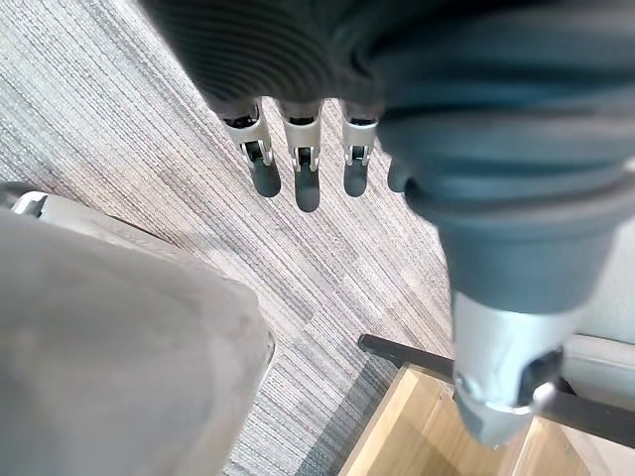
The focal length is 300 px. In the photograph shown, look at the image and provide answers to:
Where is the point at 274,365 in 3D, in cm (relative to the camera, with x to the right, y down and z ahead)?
(-7.6, 17.5, 44.1)

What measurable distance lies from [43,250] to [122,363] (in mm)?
62

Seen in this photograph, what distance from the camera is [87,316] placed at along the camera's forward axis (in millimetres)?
115

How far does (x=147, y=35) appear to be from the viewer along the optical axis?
37.2 cm

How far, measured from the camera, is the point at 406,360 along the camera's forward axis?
42.3cm

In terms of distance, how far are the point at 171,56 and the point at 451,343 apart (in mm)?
684

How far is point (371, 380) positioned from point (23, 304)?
0.510m

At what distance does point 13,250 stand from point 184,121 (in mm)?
322

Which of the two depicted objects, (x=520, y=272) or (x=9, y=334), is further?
(x=9, y=334)

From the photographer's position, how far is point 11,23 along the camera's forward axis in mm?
307

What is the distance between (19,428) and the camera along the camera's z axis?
0.315 ft

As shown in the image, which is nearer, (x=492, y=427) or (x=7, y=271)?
(x=492, y=427)

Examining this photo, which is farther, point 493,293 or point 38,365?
point 38,365

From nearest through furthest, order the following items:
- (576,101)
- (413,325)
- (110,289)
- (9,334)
(576,101) → (9,334) → (110,289) → (413,325)

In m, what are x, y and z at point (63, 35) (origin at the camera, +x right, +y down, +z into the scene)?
(-0.294, -0.236, 0.332)

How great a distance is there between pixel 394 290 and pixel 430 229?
0.497 ft

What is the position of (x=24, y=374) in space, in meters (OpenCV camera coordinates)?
(-0.082, 0.035, 0.081)

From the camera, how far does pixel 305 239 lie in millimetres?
477

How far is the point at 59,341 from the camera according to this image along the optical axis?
98 mm

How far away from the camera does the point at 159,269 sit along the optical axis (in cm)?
18.3

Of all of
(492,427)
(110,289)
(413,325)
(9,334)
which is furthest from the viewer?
(413,325)

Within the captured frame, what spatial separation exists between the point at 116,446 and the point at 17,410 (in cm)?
4.2

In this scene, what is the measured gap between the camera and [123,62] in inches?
14.07
